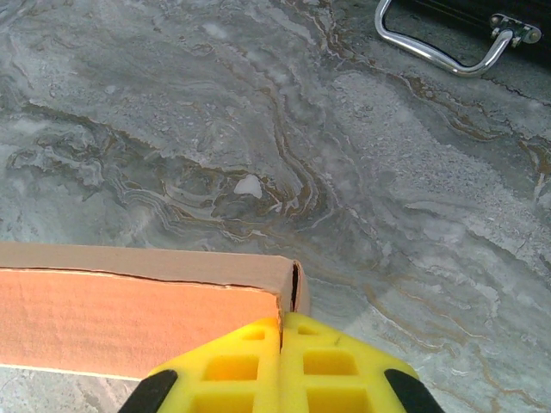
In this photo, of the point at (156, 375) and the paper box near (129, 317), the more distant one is the paper box near (129, 317).
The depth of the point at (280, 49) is 300 millimeters.
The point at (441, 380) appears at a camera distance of 179 millimeters.
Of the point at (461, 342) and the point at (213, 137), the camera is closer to the point at (461, 342).
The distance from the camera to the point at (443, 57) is 255 millimeters.
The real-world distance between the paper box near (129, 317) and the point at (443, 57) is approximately 275 millimeters.
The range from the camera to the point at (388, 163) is 237 millimeters.
